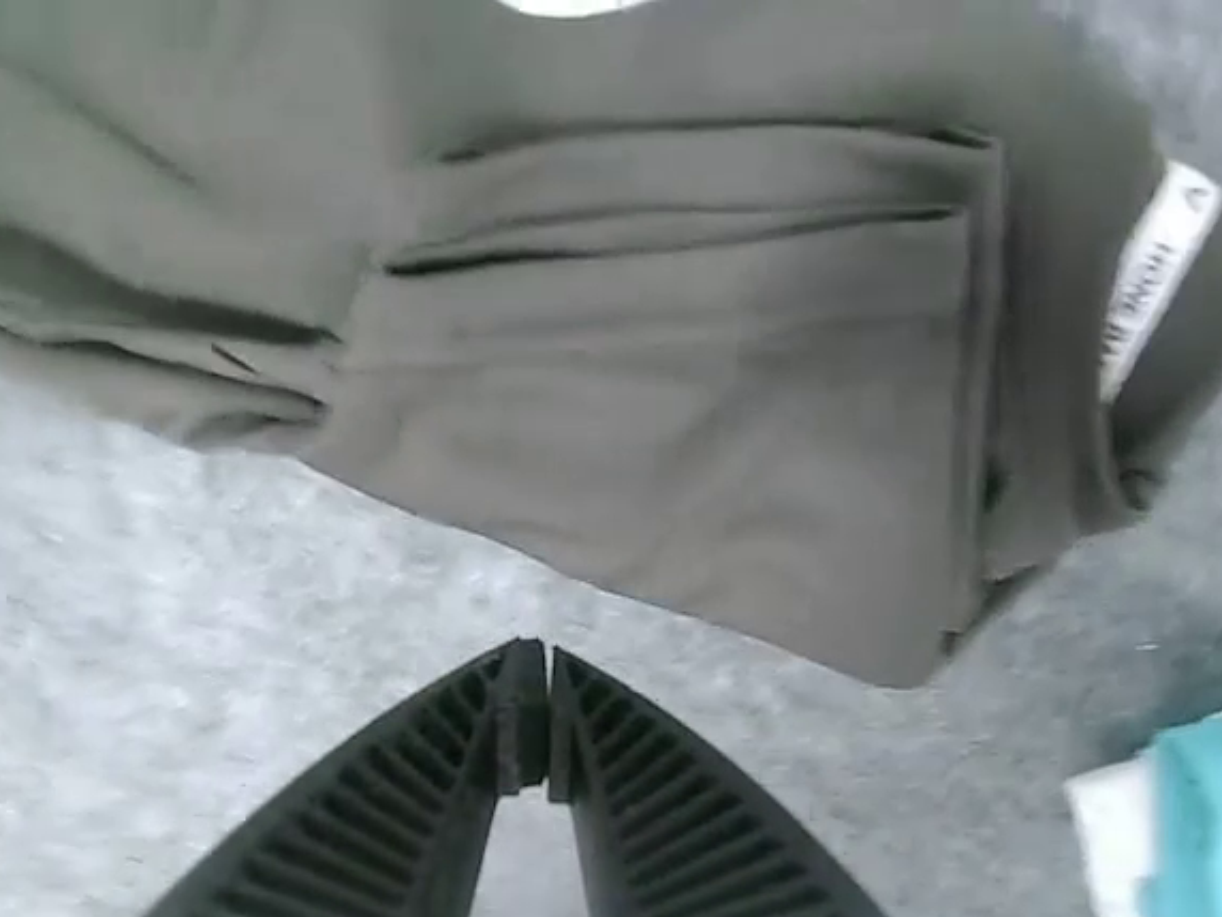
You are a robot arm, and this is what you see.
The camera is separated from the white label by 19 centimeters.
